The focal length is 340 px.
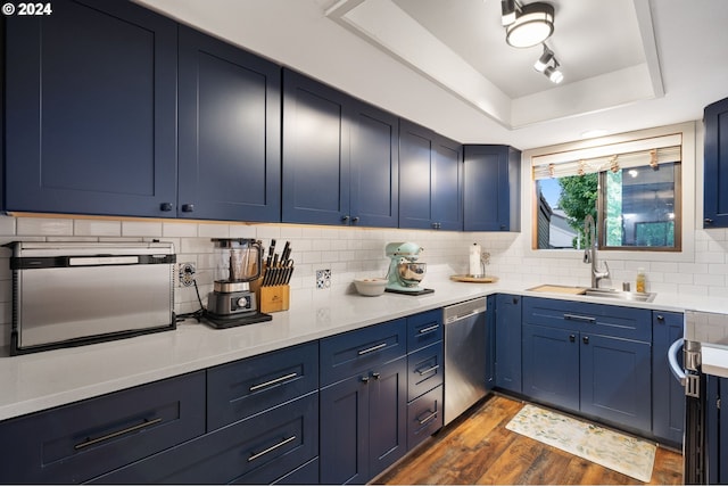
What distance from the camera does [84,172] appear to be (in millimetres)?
1202

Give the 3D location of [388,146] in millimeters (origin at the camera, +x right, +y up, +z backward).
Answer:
(173, 685, -2432)

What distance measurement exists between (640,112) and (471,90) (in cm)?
125

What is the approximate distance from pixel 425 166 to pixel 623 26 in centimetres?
141

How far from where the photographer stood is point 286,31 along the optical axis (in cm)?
148

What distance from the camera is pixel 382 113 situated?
2365mm

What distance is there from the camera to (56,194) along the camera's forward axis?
3.76 feet

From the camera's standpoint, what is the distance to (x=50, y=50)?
3.73 ft

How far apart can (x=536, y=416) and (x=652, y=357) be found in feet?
2.89

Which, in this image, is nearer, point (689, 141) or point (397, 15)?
point (397, 15)

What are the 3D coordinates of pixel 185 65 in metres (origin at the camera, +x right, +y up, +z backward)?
(-0.74, 0.74, -1.43)

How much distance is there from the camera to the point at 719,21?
1.45m

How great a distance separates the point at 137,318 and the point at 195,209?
494 millimetres

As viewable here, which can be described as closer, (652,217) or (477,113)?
(477,113)

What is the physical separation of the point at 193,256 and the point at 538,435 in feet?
8.11

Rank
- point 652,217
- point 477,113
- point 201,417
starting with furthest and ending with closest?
point 652,217, point 477,113, point 201,417

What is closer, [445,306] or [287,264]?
[287,264]

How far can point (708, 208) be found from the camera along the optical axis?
2287 millimetres

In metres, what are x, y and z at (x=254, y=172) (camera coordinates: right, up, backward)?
(-0.53, 0.34, -1.67)

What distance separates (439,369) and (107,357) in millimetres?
1824

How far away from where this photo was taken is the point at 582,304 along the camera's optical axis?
8.21 feet

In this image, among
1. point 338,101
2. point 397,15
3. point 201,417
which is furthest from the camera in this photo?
point 338,101

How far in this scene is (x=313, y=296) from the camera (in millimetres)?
2297
